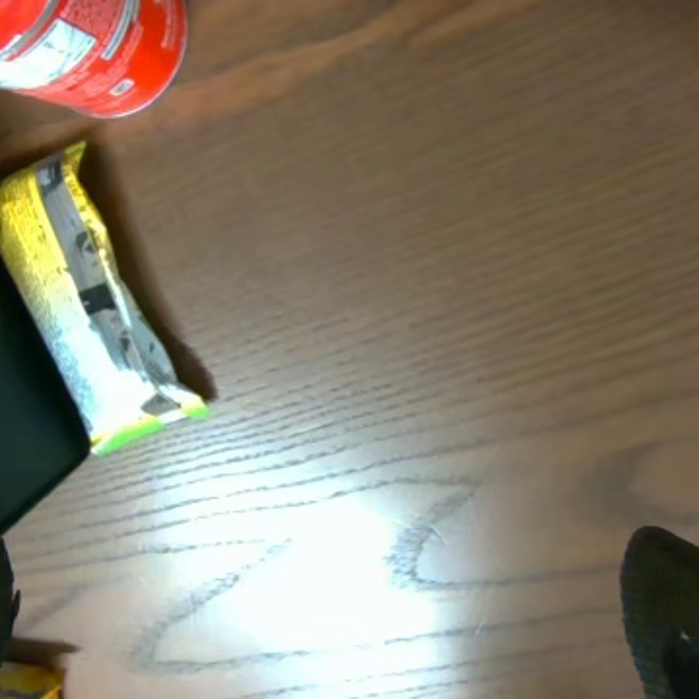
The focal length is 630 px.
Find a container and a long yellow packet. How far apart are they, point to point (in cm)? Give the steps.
Container: pixel (86, 55), depth ~ 18.6 cm
Long yellow packet: pixel (37, 212), depth ~ 24.5 cm
Difference in the image plane ~ 5.2 cm
Depth difference = 24.5 - 18.6 = 5.9 cm
Distance = sqrt(difference in the image plane**2 + depth difference**2) = sqrt(5.2**2 + 5.9**2) = 7.9 cm
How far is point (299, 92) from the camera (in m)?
0.245
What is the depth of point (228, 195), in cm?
25.8
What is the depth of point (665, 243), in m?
0.244
